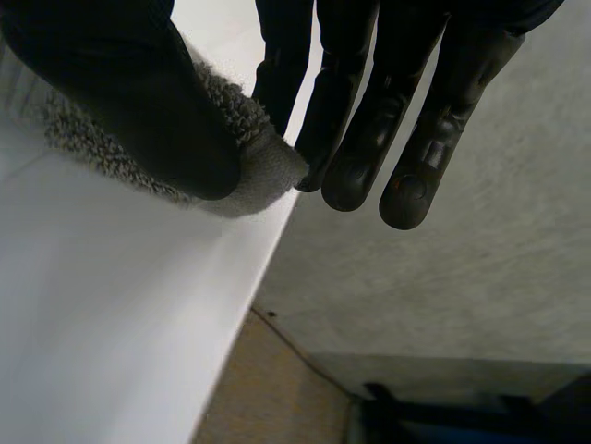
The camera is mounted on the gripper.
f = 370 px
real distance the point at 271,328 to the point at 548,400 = 829 millimeters
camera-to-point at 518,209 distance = 711 millimeters
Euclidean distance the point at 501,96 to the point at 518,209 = 239 millimeters
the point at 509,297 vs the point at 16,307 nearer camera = the point at 16,307
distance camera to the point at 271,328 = 1133 millimeters
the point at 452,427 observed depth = 1185 millimeters
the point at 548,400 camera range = 1039 millimeters
